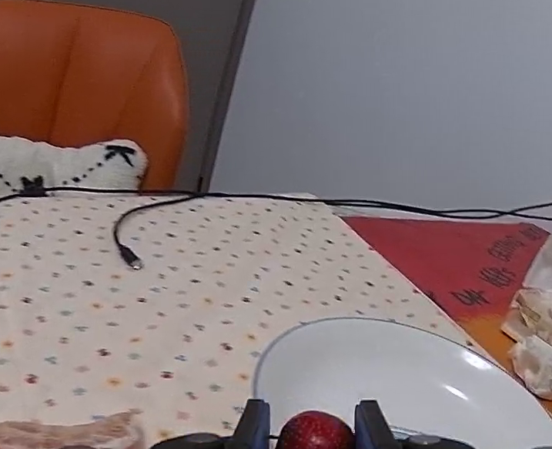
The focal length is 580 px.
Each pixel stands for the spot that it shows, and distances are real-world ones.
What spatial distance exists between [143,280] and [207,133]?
1554 millimetres

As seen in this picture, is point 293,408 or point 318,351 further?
point 318,351

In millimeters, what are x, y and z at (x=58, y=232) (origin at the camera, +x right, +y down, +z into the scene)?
(-196, 4, 491)

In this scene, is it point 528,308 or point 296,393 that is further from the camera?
point 528,308

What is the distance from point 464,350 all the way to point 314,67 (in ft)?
4.09

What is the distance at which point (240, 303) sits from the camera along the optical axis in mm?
457

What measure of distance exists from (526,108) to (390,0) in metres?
0.48

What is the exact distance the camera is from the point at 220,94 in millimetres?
1917

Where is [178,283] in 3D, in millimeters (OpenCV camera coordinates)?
(-79, 47, 459)

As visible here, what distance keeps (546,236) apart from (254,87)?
3.759 feet

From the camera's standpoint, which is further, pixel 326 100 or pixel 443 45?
pixel 326 100

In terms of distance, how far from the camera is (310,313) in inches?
18.41

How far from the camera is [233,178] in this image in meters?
1.90

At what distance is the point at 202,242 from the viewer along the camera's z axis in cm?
54.1

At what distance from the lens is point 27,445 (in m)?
0.25

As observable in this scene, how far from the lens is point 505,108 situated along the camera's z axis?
3.327ft

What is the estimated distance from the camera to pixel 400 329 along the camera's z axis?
404 millimetres

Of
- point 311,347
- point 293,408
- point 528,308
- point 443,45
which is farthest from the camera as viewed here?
point 443,45

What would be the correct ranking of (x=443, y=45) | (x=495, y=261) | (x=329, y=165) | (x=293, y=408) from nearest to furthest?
(x=293, y=408) → (x=495, y=261) → (x=443, y=45) → (x=329, y=165)

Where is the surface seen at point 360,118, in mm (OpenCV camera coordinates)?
(203, -258, 1372)

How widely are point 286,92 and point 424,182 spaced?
60.6 cm

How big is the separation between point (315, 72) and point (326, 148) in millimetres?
223

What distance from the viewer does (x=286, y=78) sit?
164.1 centimetres
